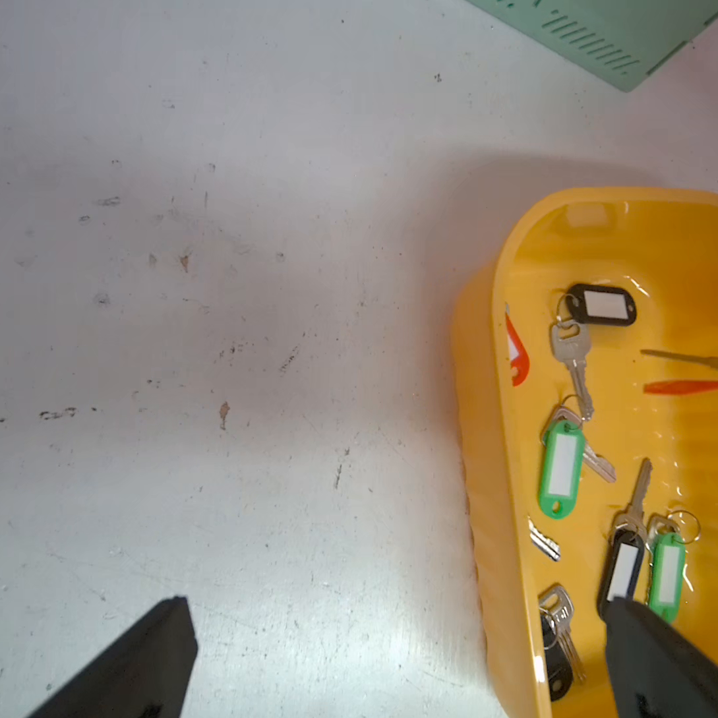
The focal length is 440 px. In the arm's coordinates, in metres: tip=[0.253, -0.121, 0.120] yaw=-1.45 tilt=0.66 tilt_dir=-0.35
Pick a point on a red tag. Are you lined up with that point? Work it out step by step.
Red tag: at (685, 384)
Spot straight below the gripper: (315, 523)
Offset right in the picture ≈ 0.209 m
Offset up in the picture ≈ 0.062 m
Picture right, in the arm's axes = (cos(yaw), sin(yaw)) = (cos(-1.45), sin(-1.45)) = (0.121, -0.993)
Picture up, in the arm's axes = (-sin(yaw), cos(yaw)) = (0.993, 0.121)
Move = offset right × picture right + offset up × picture up = 0.209 × (0.121, -0.993) + 0.062 × (0.993, 0.121) = (0.087, -0.200) m
New position = tip + move = (0.253, -0.121) + (0.087, -0.200) = (0.340, -0.321) m
Distance to move = √(0.087² + (-0.200)²) = 0.218 m
Lined up (within 0.02 m)? 0.218 ≥ 0.02, so no
